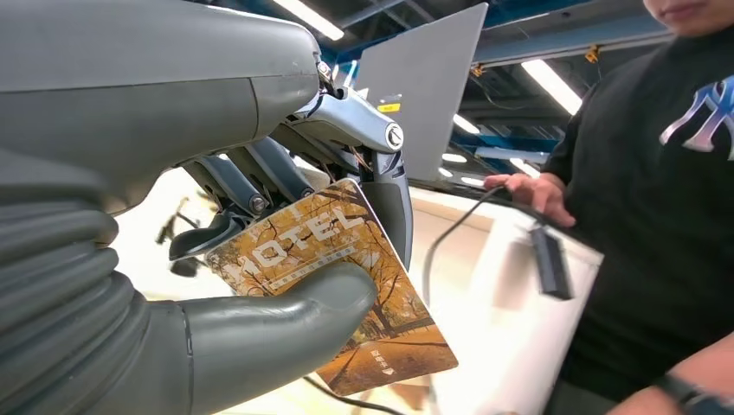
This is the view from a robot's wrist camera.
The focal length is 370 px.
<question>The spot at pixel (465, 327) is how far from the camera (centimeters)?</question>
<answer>40.4cm</answer>
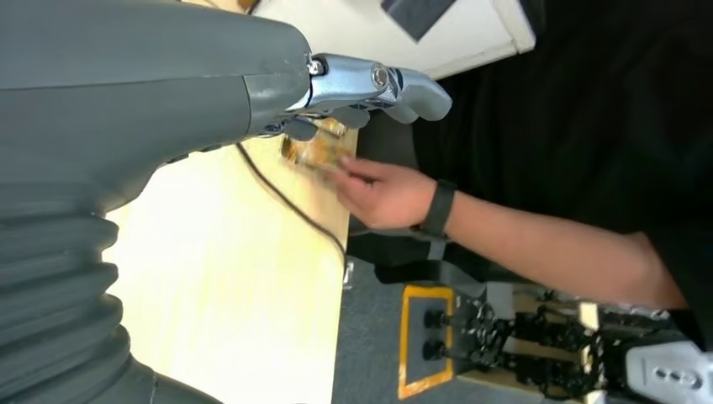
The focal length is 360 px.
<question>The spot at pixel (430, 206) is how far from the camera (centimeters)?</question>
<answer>41.4cm</answer>
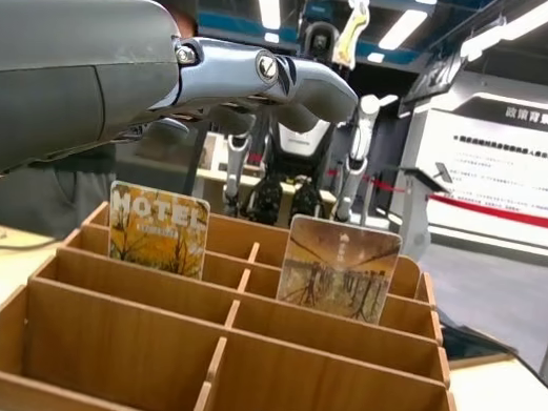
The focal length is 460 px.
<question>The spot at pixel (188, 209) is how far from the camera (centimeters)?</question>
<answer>22.8cm</answer>
